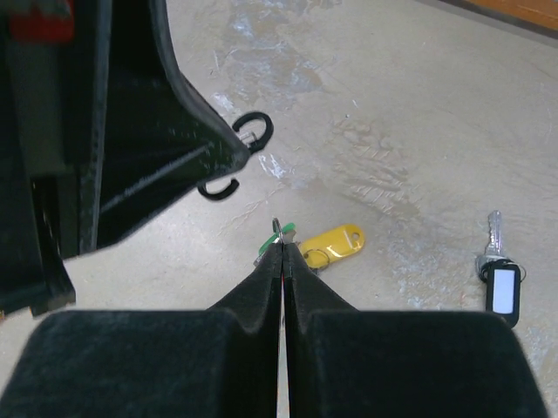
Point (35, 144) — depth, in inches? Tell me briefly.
In camera coordinates, point (35, 144) has a depth of 2.4 in.
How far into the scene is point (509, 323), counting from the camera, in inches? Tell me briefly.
The distance between the lens and point (509, 323) is 9.1 in.
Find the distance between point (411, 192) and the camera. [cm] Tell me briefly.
The estimated depth of point (411, 192) from the camera is 25.7 cm.
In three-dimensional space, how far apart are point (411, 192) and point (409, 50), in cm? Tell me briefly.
Straight-line distance, point (411, 192) to point (409, 50): 12.2 cm.
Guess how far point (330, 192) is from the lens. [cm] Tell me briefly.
Looking through the camera, point (330, 192) is about 26.2 cm away.
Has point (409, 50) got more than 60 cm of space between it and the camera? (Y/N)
N.
